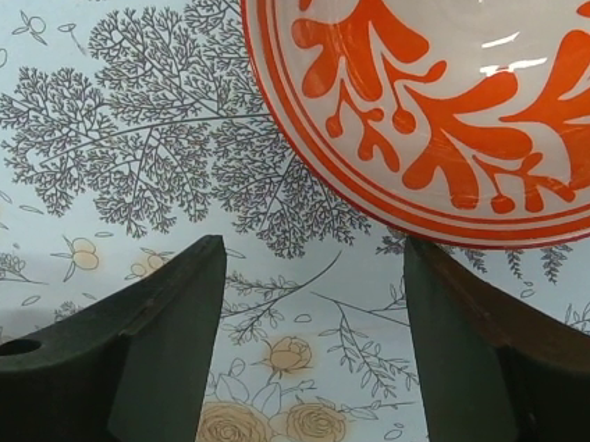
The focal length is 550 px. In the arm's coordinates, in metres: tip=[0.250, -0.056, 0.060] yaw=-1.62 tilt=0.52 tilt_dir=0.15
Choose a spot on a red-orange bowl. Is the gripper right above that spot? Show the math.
Red-orange bowl: pixel (512, 17)
Spot straight below the gripper: (330, 181)
Offset right in the picture: about 0.051 m
Offset up in the picture: about 0.059 m
Picture right, in the arm's axes = (cos(yaw), sin(yaw)) = (cos(-1.62), sin(-1.62)) = (-0.049, -0.999)
Picture up, in the arm's axes = (-sin(yaw), cos(yaw)) = (0.999, -0.049)
Move = offset right * picture right + offset up * picture up = 0.051 * (-0.049, -0.999) + 0.059 * (0.999, -0.049) = (0.056, -0.054) m
Target = tip + move = (0.250, -0.056) + (0.056, -0.054) = (0.306, -0.110) m
Distance to move = sqrt(0.056^2 + (-0.054)^2) = 0.078 m
Lined up (within 0.02 m)? 0.078 >= 0.02, so no
